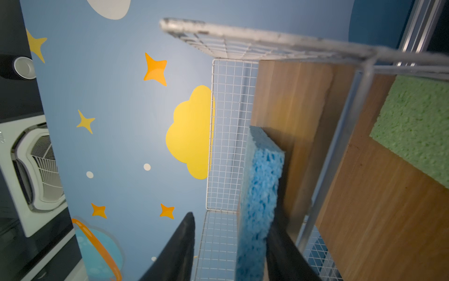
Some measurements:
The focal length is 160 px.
Q1. Suppose a coordinate system puts the blue sponge at (262, 203) at a lower x than the green sponge at (410, 129). Toward which image side, left or right, does x increase?
A1. right

Q2. Drawing a vertical line through the green sponge at (410, 129), how many of the blue sponge at (262, 203) and the green sponge at (410, 129) lie strictly to its right in the picture: none or one?
A2. none

Q3. Would an on-camera flash light the blue sponge at (262, 203) more strongly than the green sponge at (410, 129)?
A3. yes

Q4. A time-of-flight sensor at the camera times light round trips. Which gives the longer round trip: the green sponge at (410, 129) or the blue sponge at (262, 203)?
A4. the green sponge

